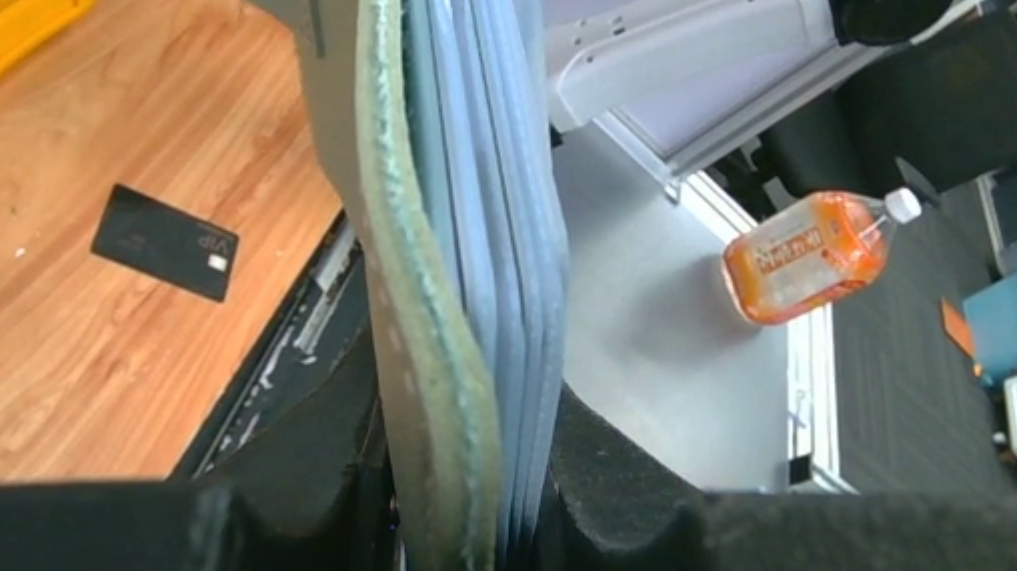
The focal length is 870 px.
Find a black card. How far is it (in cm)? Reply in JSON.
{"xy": [159, 241], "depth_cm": 53.0}
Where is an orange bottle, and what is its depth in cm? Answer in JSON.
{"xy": [813, 255], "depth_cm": 86.2}
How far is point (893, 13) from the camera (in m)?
0.518
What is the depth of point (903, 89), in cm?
258.8
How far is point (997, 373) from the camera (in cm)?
366.9
